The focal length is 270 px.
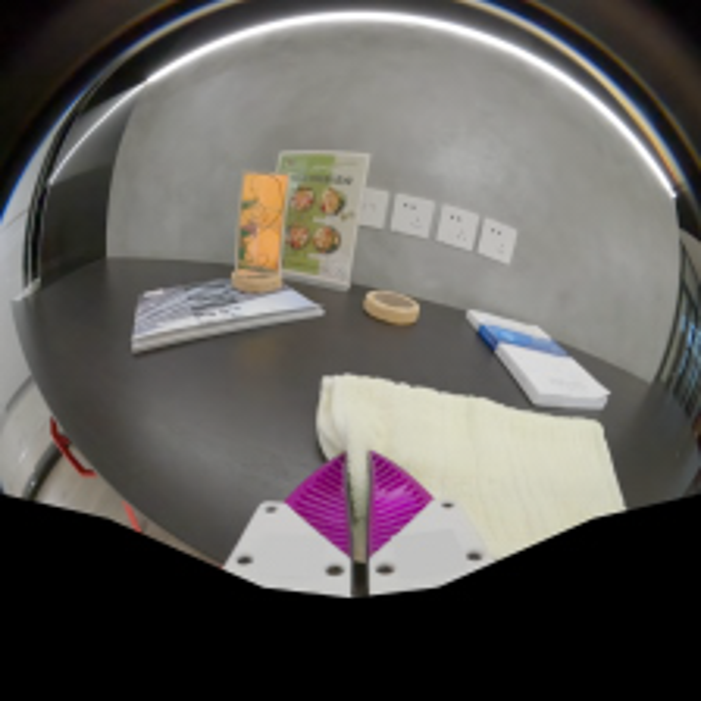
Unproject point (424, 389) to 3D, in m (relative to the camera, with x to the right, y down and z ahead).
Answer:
(0.073, 0.040, 0.264)

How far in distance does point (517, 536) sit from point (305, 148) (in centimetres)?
74.9

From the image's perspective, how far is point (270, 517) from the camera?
0.286 ft

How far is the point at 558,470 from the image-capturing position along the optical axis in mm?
171

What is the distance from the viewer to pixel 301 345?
0.354 m

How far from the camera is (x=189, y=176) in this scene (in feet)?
1.885

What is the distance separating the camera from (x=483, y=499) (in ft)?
0.500

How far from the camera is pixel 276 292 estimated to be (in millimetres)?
488

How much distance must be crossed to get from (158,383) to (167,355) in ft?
0.193

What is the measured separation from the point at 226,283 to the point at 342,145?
406mm

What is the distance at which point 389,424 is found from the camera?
215 millimetres

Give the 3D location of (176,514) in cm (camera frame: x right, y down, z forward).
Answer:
(-11.6, 11.0, 12.7)

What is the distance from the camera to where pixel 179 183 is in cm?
58.6

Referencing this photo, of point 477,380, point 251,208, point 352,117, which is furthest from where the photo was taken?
point 352,117

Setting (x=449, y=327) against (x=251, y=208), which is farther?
(x=449, y=327)

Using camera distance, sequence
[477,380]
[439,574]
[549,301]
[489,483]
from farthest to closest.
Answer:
[549,301] → [477,380] → [489,483] → [439,574]

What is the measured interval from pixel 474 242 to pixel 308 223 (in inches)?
14.61

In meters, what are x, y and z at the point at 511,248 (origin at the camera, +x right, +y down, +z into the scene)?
(0.371, -0.233, 0.522)

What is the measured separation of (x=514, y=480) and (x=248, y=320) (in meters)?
0.375

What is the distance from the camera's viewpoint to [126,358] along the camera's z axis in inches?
10.07

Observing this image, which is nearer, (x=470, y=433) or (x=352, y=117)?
(x=470, y=433)

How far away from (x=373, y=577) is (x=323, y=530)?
3.3cm

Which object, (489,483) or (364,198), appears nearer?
(489,483)
